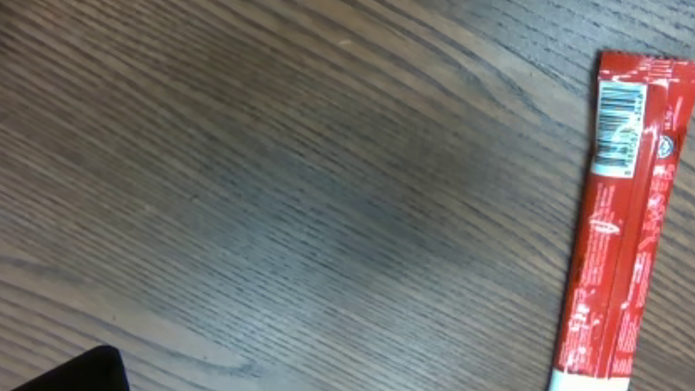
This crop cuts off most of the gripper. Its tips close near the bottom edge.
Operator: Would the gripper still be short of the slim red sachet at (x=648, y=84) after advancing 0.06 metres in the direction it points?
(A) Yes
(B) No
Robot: (A)
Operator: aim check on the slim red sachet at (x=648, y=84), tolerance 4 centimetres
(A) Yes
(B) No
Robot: (B)
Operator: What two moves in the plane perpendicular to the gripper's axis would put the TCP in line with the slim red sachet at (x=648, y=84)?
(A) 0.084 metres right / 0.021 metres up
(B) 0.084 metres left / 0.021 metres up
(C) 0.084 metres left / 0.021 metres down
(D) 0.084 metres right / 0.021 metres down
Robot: (A)
